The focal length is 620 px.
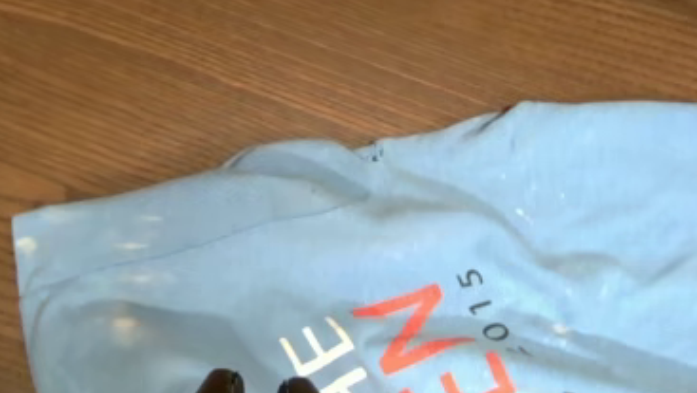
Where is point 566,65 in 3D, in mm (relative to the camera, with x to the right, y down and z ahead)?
(134, -82, 403)

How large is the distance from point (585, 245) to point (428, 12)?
0.550ft

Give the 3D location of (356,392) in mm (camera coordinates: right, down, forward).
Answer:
(3, 101, 323)

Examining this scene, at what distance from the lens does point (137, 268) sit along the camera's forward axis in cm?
30.9

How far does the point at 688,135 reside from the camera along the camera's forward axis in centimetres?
40.7

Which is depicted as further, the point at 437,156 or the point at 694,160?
the point at 694,160

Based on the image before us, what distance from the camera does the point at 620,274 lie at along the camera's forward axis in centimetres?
38.3

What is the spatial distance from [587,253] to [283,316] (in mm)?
184

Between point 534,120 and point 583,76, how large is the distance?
0.050 m

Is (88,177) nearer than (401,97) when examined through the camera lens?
Yes

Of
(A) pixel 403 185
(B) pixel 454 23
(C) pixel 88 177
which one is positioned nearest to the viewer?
(C) pixel 88 177

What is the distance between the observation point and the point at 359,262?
0.337 meters

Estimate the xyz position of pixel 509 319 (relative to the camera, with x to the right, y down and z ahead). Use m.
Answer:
(0.088, 0.068, 0.359)

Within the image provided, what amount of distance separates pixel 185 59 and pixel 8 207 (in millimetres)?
127

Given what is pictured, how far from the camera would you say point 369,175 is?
35.3 cm

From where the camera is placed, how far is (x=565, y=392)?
35.1cm

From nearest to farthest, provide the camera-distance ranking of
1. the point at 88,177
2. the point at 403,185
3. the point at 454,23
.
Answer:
the point at 88,177, the point at 403,185, the point at 454,23

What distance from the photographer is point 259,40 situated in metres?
0.358

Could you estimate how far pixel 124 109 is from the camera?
13.05 inches

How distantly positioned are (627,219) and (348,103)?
18.0cm

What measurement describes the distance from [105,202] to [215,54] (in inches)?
4.22

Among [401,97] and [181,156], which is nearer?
[181,156]

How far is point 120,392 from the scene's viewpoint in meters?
0.290
